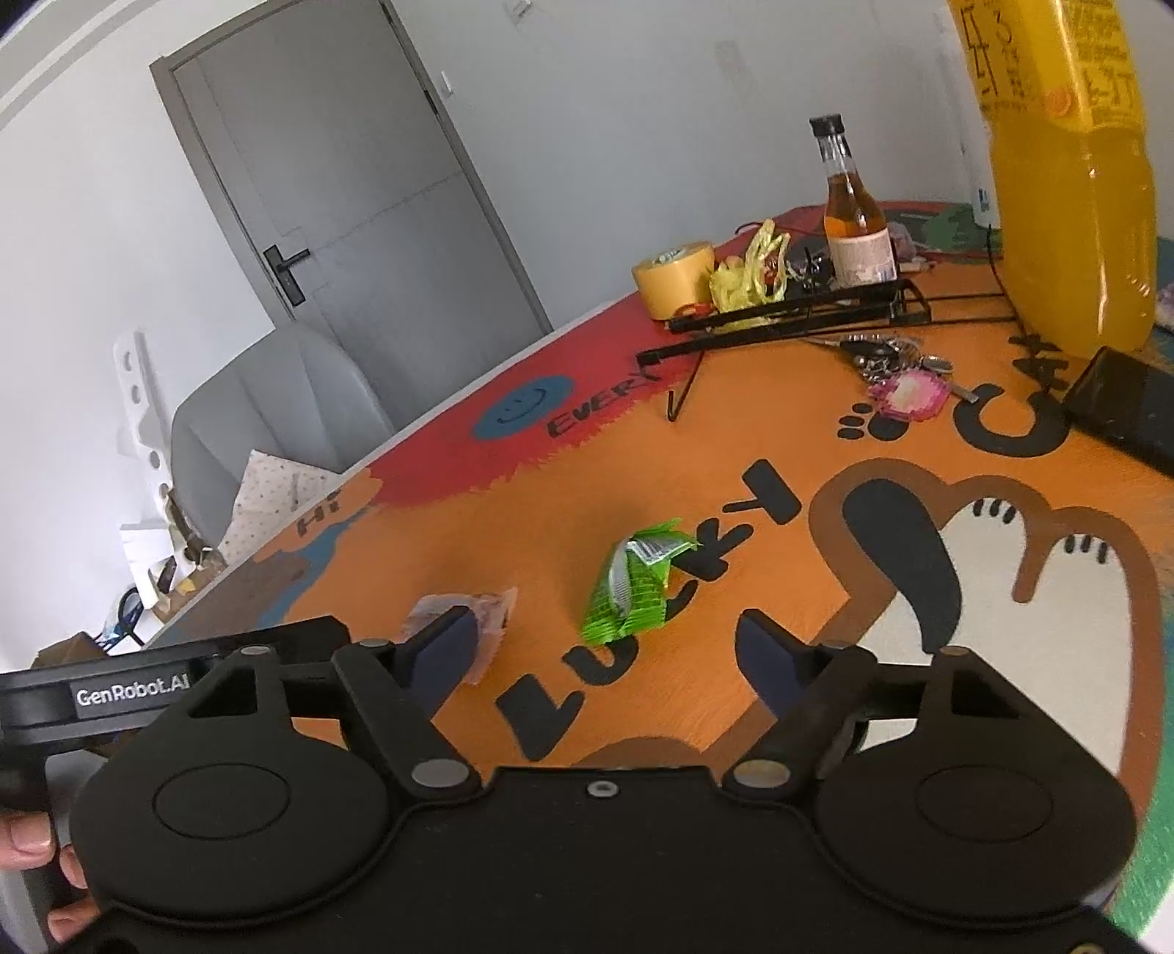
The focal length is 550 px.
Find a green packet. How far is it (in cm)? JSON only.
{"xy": [635, 591], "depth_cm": 20.6}
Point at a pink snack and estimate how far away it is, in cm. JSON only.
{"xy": [493, 623], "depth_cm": 25.3}
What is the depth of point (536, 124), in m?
1.200
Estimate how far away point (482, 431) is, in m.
0.448
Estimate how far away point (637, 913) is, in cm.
3.7
